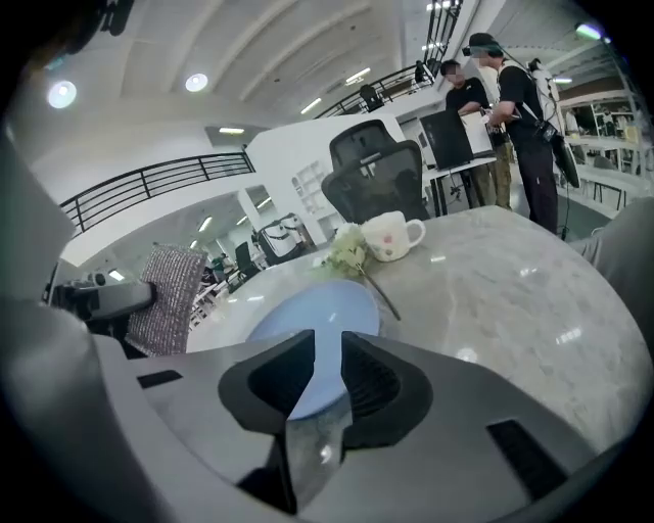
cream cup position in the image - (393, 235)
the round blue plate distance from lens - 0.3 meters
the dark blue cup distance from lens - Not in this picture
